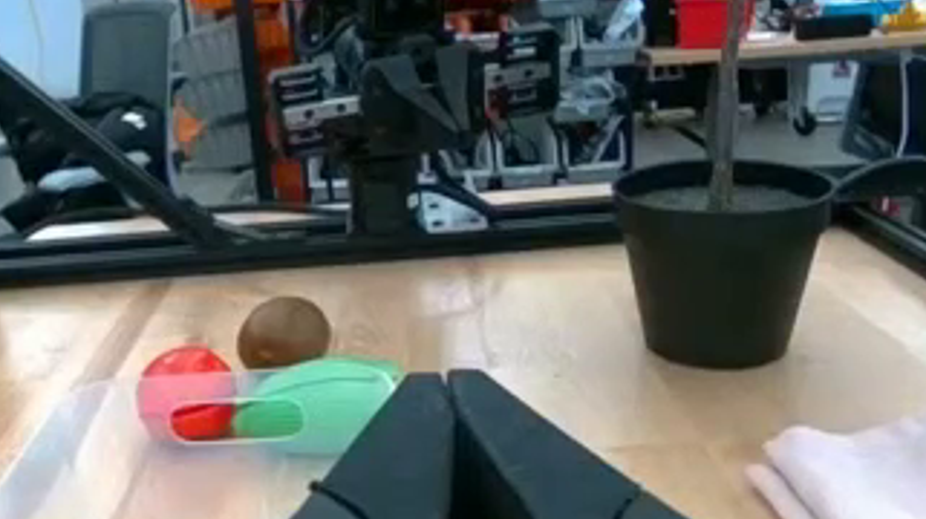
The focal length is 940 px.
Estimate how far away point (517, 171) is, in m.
2.29
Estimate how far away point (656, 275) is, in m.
0.52
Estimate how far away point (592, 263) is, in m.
0.70
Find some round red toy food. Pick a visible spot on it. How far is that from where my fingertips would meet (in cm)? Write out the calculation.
Where the fingertips would meet: pixel (441, 406), depth ≈ 10.9 cm
Round red toy food: pixel (183, 399), depth ≈ 48.3 cm
Ahead = object depth − fingertip depth = 48.3 − 10.9 = 37.4 cm
Right of the fingertips ≈ -9.7 cm
Down from the fingertips ≈ 6.0 cm
Total distance = √(ahead² + right² + down²) = √(37.4² + (-9.7)² + 6.0²) = 39.1 cm
